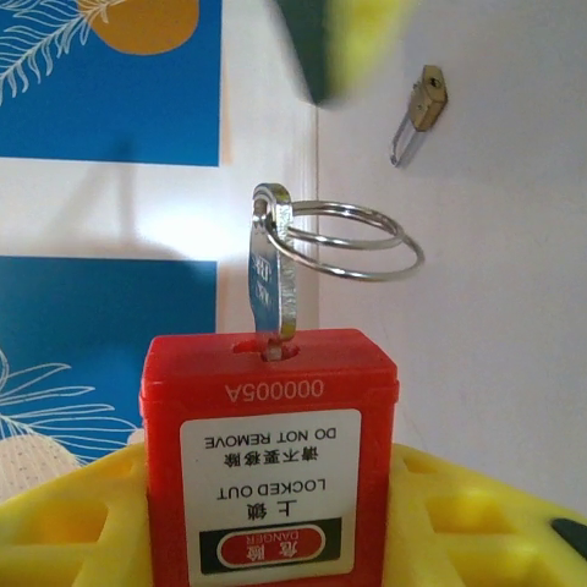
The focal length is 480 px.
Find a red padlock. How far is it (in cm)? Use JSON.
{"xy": [268, 477], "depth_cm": 7.1}
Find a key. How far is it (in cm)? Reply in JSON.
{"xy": [273, 286], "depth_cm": 8.4}
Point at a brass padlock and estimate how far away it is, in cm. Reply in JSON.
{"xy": [428, 99], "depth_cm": 28.4}
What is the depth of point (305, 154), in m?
0.639
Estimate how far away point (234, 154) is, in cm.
63.1
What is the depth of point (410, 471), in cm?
8.1
